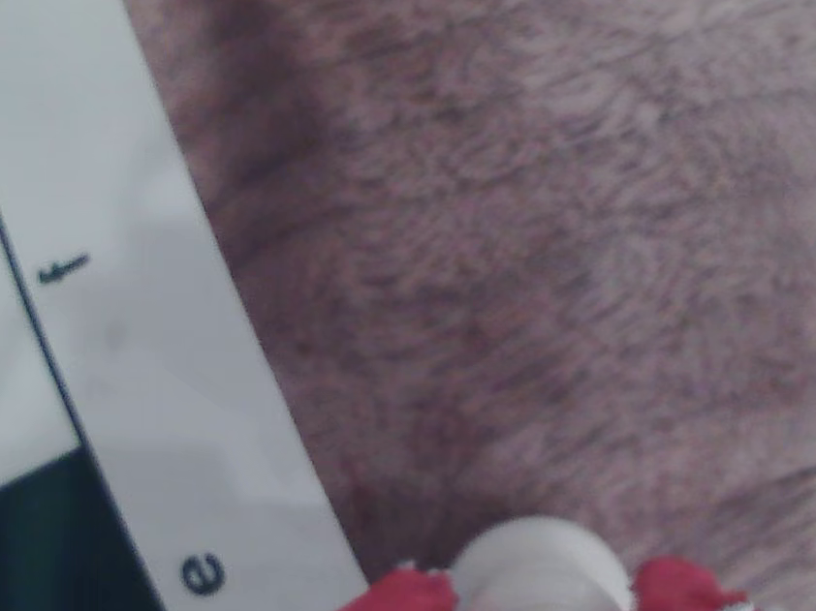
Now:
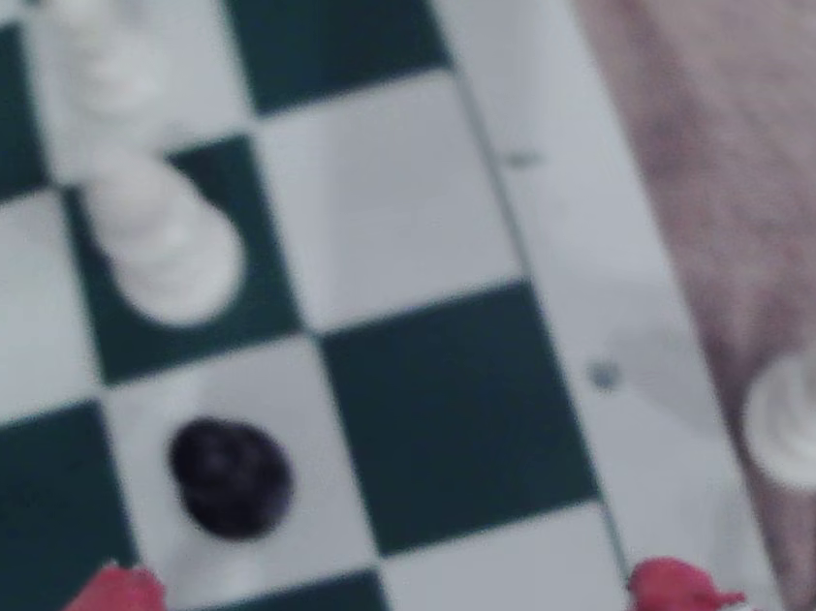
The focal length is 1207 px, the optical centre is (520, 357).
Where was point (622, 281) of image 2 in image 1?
[208, 427]
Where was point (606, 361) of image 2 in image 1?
[200, 555]
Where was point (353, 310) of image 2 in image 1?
out of view
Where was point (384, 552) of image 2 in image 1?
out of view
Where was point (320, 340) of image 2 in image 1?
out of view
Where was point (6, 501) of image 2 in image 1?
out of view
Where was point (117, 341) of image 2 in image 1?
out of view
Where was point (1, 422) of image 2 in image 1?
out of view
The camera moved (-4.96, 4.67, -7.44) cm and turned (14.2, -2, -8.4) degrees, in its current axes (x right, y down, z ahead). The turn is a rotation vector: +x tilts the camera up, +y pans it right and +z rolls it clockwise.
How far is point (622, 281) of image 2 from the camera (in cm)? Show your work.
In image 1: (208, 427)
Lens distortion: too large to triangulate
Depth by eye ≈ 19.8 cm
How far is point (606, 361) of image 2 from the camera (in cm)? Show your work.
In image 1: (200, 555)
Lens distortion: too large to triangulate
Depth by eye ≈ 19.4 cm
